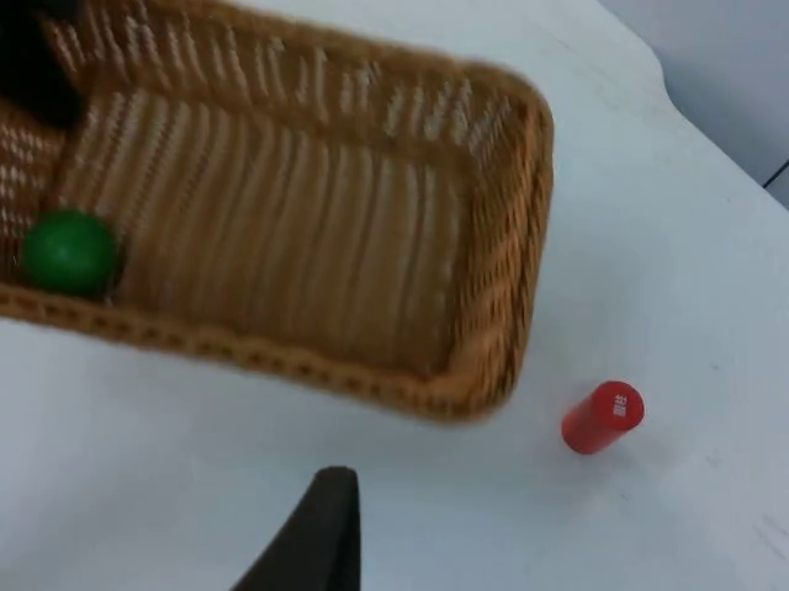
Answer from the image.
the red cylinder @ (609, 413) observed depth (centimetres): 41.0
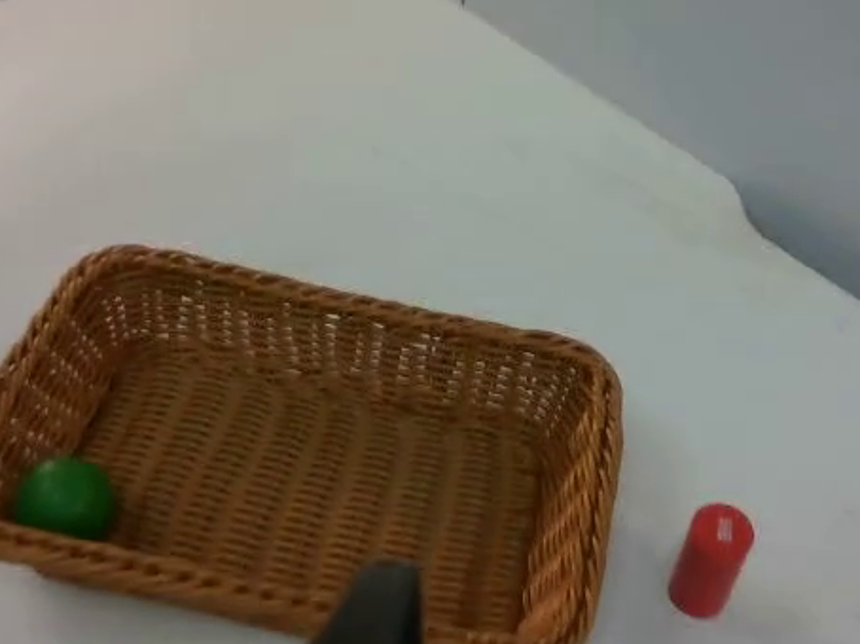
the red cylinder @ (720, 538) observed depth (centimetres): 53.1
